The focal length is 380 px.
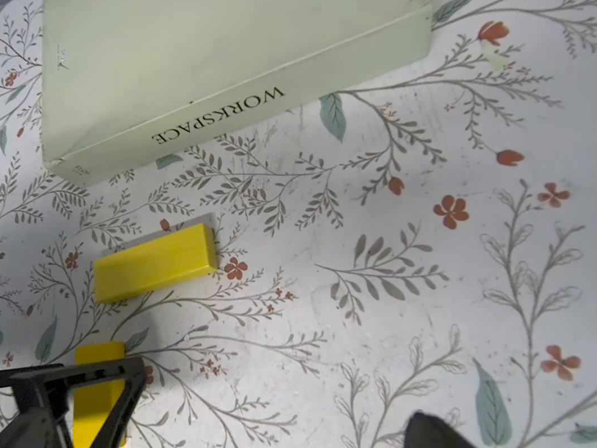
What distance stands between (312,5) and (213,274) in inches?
6.59

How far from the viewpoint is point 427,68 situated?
25.0 cm

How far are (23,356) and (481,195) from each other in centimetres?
32.8

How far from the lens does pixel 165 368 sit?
234mm

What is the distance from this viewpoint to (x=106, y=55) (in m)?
0.263

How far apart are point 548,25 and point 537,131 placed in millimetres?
62

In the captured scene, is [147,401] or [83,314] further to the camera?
[83,314]

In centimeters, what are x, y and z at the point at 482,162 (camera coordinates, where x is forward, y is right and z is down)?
(22.9, 9.8, -3.2)

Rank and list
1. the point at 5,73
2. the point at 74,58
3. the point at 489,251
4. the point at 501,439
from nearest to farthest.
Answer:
1. the point at 501,439
2. the point at 489,251
3. the point at 74,58
4. the point at 5,73

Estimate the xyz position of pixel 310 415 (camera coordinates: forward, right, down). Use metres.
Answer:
(0.212, 0.004, 0.098)

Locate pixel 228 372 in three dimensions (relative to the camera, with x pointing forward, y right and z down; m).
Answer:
(0.226, -0.044, 0.084)

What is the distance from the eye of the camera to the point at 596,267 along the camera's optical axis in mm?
207

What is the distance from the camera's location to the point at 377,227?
23.1 cm

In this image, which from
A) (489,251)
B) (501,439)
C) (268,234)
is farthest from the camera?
(268,234)

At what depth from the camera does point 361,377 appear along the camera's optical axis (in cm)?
21.2

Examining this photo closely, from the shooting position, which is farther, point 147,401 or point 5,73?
point 5,73

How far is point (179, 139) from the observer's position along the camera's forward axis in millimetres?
262

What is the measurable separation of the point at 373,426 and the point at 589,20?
23.6 centimetres

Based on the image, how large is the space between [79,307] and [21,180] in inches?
5.43

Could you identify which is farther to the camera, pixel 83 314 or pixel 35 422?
pixel 83 314

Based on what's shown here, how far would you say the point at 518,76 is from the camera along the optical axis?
0.238 m

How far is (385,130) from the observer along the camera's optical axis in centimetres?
24.6

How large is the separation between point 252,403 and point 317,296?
0.070m
